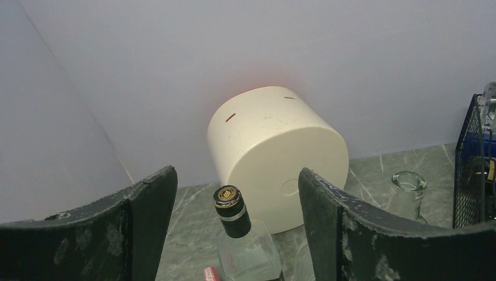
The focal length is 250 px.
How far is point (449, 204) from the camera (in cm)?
48.8
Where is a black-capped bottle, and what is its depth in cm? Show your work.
Pixel: (247, 249)
Opposite edges: (216, 242), (267, 229)
Span in pixels = sqrt((267 - 216)^2 + (242 - 229)^2) = 53 px
True span: about 6.1 cm
Depth = focal length * true span / span in pixels = 250 * 6.1 / 53 = 28.8 cm
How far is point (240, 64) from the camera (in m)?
0.52
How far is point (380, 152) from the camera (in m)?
0.64
